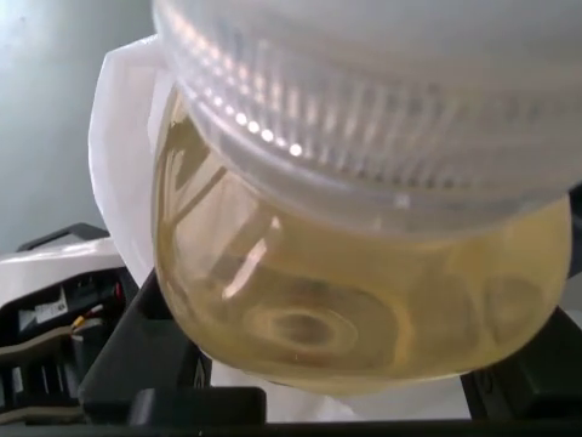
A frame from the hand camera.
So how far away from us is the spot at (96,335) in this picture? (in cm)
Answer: Depth: 69.1 centimetres.
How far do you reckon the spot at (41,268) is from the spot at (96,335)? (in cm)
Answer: About 17.2 centimetres apart.
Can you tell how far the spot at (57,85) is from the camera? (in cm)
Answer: It's about 124.3 centimetres away.
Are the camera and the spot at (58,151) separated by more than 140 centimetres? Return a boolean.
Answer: false
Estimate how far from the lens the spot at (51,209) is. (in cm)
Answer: Looks like 105.0 centimetres.
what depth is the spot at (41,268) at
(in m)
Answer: 0.731 metres or so.
